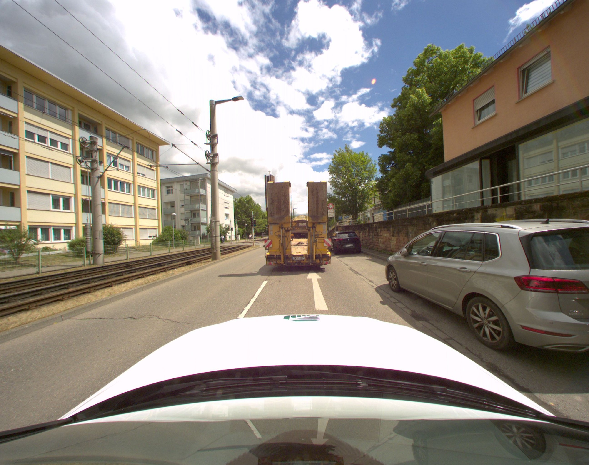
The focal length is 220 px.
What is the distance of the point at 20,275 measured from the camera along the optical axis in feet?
32.6

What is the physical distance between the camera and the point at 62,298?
20.0 ft

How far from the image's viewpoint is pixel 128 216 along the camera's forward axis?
84.0ft

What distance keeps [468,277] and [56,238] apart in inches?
1092

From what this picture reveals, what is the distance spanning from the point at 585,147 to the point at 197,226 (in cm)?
4968

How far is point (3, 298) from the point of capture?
19.8 ft

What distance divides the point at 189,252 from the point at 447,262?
22.8 m

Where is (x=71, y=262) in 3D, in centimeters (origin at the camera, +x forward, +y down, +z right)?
(1473, 205, -1514)

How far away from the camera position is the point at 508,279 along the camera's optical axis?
2.58m

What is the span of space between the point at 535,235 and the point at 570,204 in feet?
8.55

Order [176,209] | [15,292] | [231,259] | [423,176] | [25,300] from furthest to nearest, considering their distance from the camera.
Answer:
[176,209] → [423,176] → [231,259] → [15,292] → [25,300]

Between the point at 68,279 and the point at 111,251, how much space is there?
37.0 feet

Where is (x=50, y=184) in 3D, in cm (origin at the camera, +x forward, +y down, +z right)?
(1827, -382, -2056)

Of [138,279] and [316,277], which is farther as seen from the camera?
[138,279]

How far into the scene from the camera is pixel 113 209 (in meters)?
23.9

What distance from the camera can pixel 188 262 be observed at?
1296cm

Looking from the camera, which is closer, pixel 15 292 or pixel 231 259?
pixel 15 292

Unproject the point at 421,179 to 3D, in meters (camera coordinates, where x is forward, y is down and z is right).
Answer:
(17.15, -4.01, 9.54)

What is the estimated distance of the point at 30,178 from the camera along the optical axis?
17076 millimetres

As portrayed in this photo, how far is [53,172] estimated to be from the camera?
18.6 meters

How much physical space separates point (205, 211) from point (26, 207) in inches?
1133

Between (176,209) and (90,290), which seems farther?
(176,209)

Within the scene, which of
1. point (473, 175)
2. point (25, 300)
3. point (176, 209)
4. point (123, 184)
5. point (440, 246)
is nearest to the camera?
point (440, 246)
